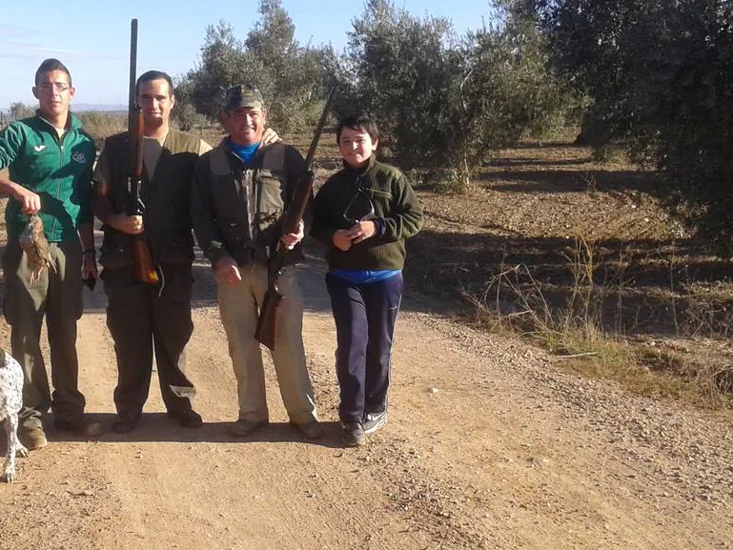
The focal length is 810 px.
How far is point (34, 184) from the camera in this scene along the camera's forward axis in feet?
14.2

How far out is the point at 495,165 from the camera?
20.9m

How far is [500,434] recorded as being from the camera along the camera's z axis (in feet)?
16.7

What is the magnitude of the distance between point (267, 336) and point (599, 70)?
8.48 metres

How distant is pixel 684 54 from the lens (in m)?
9.22

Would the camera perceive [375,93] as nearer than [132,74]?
No

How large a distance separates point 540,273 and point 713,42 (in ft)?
10.7

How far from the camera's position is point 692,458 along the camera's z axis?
4.79m

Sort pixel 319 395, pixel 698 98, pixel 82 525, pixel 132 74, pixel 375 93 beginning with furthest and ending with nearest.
1. pixel 375 93
2. pixel 698 98
3. pixel 319 395
4. pixel 132 74
5. pixel 82 525

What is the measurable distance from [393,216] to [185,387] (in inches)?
66.8

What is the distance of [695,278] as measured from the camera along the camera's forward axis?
10.0 metres

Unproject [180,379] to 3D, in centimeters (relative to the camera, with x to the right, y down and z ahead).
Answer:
(-116, 65, 494)

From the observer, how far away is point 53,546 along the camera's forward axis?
3604 mm

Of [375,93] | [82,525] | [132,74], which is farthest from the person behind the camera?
[375,93]

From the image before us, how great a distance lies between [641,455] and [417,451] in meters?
1.27

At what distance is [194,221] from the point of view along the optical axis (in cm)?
444

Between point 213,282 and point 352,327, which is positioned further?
point 213,282

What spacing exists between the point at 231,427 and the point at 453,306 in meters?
4.53

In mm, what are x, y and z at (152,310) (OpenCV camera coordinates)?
(-1279, 212, 4738)

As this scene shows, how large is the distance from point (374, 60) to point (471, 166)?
3017mm

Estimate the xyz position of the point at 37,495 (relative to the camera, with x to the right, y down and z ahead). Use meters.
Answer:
(-1.70, 1.14, 4.06)

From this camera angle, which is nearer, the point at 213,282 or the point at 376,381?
the point at 376,381

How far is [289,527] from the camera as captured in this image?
3.84 metres
